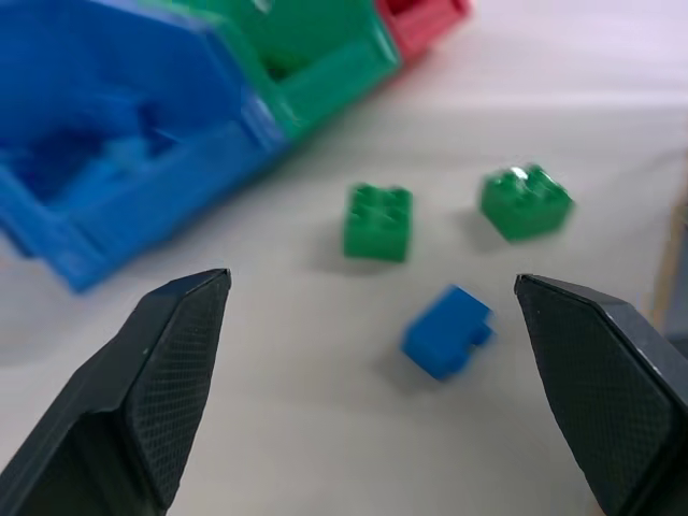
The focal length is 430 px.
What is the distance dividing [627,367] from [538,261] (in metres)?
0.153

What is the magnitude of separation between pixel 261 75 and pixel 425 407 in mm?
180

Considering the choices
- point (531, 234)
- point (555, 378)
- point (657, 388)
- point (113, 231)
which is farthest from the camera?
point (531, 234)

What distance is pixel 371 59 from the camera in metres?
0.281

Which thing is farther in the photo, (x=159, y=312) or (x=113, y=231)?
(x=113, y=231)

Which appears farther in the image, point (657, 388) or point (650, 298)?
point (650, 298)

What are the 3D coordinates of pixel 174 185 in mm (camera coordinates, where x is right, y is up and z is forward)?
(-76, 33, 190)

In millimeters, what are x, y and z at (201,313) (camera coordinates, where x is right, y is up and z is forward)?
(-28, -11, 83)

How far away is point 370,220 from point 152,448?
15.4 cm

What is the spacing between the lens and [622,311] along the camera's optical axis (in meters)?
0.073

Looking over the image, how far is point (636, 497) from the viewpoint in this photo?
0.063 meters

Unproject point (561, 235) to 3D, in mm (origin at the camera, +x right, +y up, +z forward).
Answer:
(113, 12, 219)

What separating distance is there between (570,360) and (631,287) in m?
0.148

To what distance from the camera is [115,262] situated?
0.172 metres

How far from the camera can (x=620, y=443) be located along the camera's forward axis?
6.5 centimetres

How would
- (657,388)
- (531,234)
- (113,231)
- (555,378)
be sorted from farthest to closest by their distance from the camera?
1. (531,234)
2. (113,231)
3. (555,378)
4. (657,388)

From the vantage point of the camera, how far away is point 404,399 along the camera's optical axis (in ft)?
0.525

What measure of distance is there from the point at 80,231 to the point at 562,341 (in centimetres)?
17.0

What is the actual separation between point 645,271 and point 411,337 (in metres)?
0.128

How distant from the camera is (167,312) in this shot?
7.2cm

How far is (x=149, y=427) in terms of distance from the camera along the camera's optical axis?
0.203 feet

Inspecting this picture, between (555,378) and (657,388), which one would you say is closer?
(657,388)

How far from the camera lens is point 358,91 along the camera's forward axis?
0.269m
